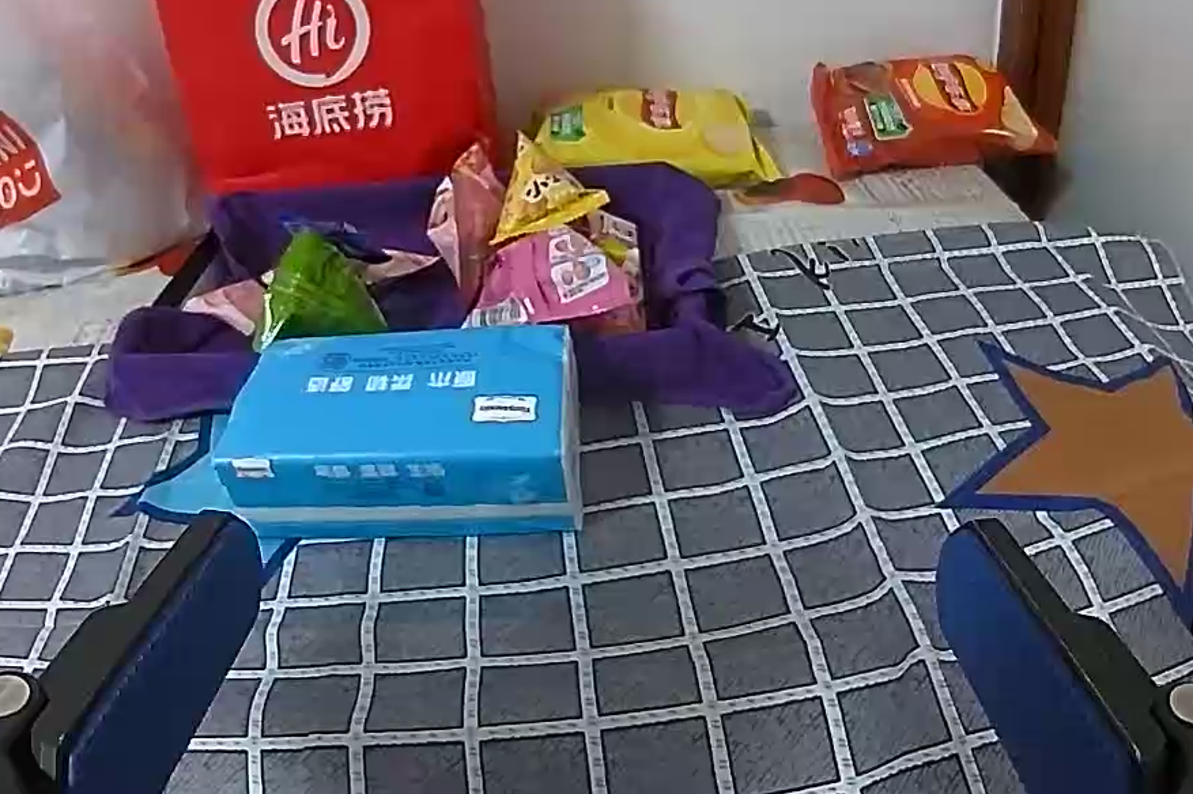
Question: If arms enter from the left and right edges of the photo and the nearer arm always does the grasp, should the right arm take the purple cloth seen at <172, 365>?
Answer: no

Question: If the blue tissue pack were knocked straight sideways toward the farther of the photo's left and right edges, which edge would it head for, right or left?
Answer: right

